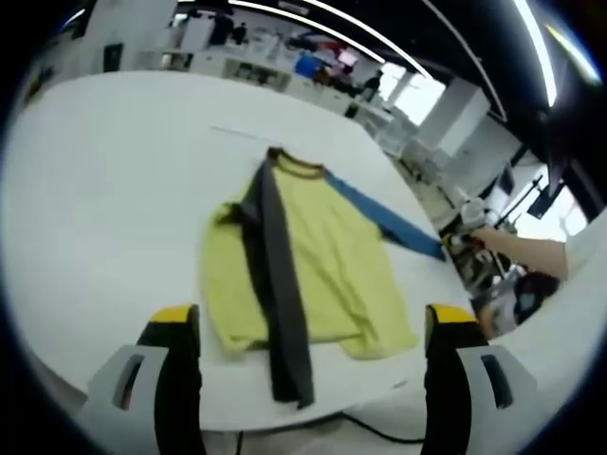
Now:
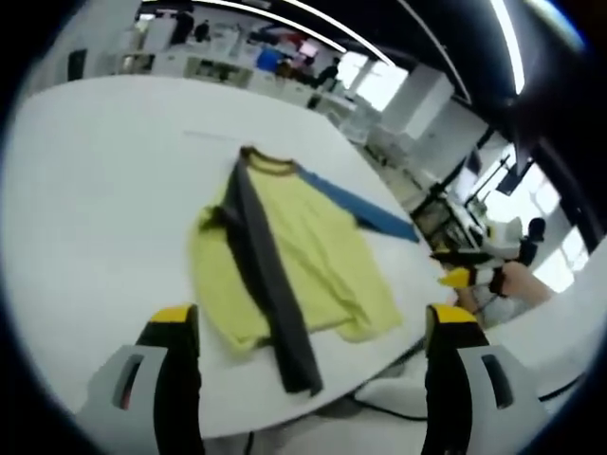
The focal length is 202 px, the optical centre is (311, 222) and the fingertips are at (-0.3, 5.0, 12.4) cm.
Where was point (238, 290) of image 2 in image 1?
[244, 290]
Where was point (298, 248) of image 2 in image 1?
[314, 254]
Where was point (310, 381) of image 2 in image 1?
[301, 392]
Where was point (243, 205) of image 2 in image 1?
[263, 204]
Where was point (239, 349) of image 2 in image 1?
[231, 348]
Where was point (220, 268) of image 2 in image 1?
[230, 265]
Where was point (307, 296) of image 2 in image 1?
[315, 304]
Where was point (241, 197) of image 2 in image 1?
[262, 196]
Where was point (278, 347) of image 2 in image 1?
[273, 352]
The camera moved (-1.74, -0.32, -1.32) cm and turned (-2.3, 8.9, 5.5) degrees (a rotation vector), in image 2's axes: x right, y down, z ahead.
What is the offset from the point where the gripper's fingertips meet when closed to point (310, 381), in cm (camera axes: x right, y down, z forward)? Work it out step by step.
Same point in image 1: (301, 392)
Lens distortion: too large to triangulate
Estimated depth ≈ 17.2 cm
Right of the camera ≈ -0.2 cm
Down from the camera ≈ 17.5 cm
Offset = (right, down, depth) − fingertips = (-0.2, 17.5, 17.2) − (-0.3, 5.0, 12.4) = (0.1, 12.5, 4.8) cm
If I closed now, would that point be between the fingertips? no
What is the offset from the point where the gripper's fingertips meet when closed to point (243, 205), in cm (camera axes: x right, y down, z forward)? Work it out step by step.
Same point in image 1: (263, 204)
Lens distortion: too large to triangulate
Estimated depth ≈ 29.7 cm
Right of the camera ≈ -10.5 cm
Down from the camera ≈ -2.7 cm
Offset = (right, down, depth) − fingertips = (-10.5, -2.7, 29.7) − (-0.3, 5.0, 12.4) = (-10.2, -7.7, 17.3) cm
If I closed now, would that point be between the fingertips? no
